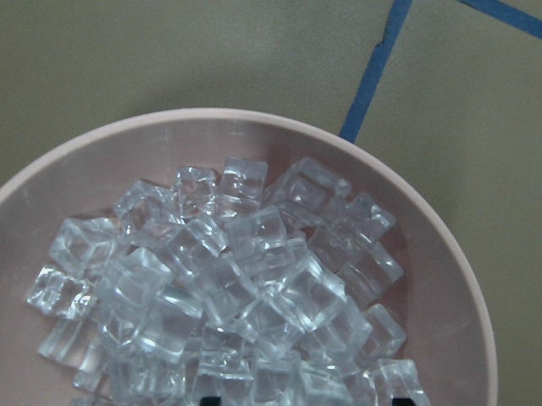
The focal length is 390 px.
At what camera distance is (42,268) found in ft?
0.560

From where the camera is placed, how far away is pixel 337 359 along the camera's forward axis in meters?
0.170

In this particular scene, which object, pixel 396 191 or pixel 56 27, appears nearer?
pixel 396 191

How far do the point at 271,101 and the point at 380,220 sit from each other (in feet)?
0.334

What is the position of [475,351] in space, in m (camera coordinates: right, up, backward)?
(0.075, -0.055, -0.144)

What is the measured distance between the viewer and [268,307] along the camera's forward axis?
17.0 centimetres

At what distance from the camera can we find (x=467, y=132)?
0.231 meters

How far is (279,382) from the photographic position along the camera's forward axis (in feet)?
0.550

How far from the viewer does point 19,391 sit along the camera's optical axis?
172mm

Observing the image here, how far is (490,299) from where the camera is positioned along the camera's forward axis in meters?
0.238

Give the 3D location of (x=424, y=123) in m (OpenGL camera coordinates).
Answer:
(0.089, 0.046, -0.230)

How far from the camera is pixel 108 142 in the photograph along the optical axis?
13.3 centimetres

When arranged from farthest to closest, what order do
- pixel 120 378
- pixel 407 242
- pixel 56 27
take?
pixel 56 27 → pixel 120 378 → pixel 407 242

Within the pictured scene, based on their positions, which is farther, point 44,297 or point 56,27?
point 56,27

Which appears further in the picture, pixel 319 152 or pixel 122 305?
pixel 122 305

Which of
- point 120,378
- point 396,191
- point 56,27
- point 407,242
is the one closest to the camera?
point 396,191

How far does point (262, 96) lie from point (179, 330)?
13.3 centimetres

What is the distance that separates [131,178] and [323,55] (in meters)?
0.128

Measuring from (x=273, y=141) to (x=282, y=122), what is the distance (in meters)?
0.018

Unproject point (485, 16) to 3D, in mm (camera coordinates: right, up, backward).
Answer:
(125, 108, -227)

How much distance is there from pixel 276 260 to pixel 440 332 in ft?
0.243

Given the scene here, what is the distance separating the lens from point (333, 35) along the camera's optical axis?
224 mm

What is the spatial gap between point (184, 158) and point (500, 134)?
186mm
